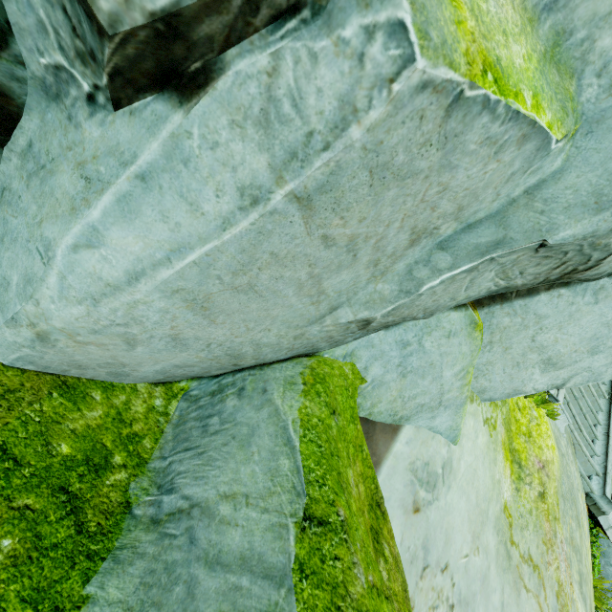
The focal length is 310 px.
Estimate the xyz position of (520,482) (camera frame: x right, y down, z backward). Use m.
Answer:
(2.18, 1.80, -3.11)

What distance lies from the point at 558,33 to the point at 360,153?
0.87 meters

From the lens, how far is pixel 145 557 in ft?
3.77

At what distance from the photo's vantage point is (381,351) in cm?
198

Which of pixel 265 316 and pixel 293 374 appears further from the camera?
pixel 293 374

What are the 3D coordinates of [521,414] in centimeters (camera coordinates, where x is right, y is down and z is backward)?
(256, 129, -364)

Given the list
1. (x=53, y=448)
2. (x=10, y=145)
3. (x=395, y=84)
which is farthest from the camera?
(x=53, y=448)

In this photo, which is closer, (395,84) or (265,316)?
(395,84)

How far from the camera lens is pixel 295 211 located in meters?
0.92

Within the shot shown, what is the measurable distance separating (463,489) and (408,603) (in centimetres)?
99

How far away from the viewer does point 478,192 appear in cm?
111

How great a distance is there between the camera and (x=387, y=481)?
77.1 inches

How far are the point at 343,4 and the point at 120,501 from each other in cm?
186

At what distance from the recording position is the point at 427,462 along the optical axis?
2.15 m

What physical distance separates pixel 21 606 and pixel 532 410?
4707mm

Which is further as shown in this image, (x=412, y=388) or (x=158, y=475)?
(x=412, y=388)

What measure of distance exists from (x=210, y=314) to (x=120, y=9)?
85 centimetres

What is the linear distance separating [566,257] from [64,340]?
6.65 feet

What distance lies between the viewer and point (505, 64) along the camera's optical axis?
2.84ft

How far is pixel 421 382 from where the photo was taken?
2.06 meters

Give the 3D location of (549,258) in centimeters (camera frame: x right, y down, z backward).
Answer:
(103, -20, -129)

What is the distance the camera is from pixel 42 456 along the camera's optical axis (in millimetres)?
1188

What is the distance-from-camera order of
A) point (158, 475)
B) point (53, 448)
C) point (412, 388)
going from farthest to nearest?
1. point (412, 388)
2. point (158, 475)
3. point (53, 448)
